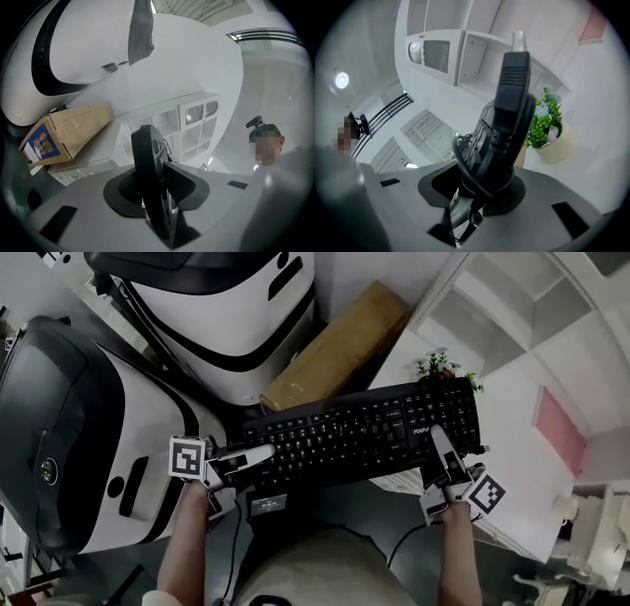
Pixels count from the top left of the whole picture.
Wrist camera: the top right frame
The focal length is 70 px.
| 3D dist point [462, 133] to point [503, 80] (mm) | 560 |
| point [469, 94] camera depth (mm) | 467 |
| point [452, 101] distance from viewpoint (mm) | 527 |
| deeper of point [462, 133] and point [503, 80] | point [462, 133] |
